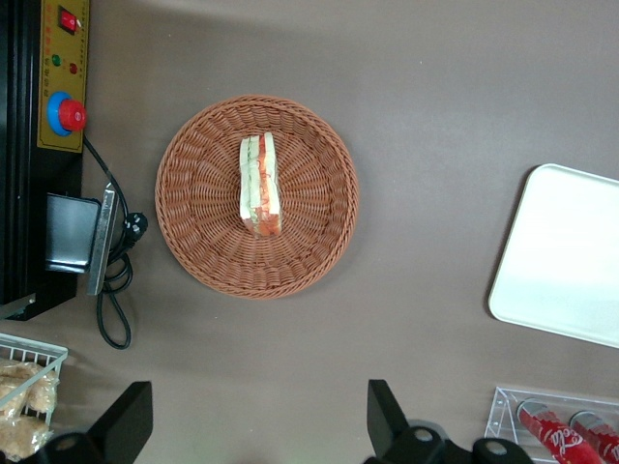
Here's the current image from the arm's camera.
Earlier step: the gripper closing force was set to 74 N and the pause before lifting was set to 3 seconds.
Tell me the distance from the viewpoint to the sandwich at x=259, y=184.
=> 48.9cm
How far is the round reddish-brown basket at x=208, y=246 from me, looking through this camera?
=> 57.8cm
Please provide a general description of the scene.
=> A wrapped sandwich rests in a woven basket on a plain grey surface, with a white tray to the right and a black machine with a yellow control panel to the left. Red cans lie in a clear container at the lower right, and wrapped items fill a white wire basket at the lower left. Two black gripper fingers are visible along the bottom edge.
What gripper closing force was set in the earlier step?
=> The gripper closing force was set to 74 N.
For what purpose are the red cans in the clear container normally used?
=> They are normally used to hold a beverage for drinking.
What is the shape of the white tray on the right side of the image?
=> Rectangular with rounded corners.
